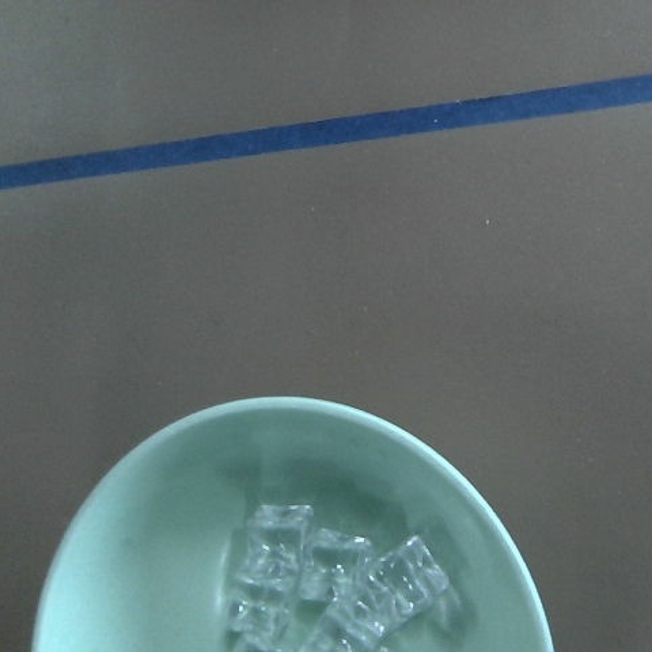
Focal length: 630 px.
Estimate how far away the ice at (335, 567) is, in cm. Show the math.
Real size: about 2.1 cm
Edge pixels: (332, 600), (340, 532)
Size in pixels = sqrt((340 - 332)^2 + (600 - 532)^2) = 68 px
Depth = focal length * real size / size in pixels = 630 * 2.1 / 68 = 19.5 cm
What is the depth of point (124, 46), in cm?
25.4
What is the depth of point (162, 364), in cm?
23.4
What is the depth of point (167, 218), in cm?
24.1
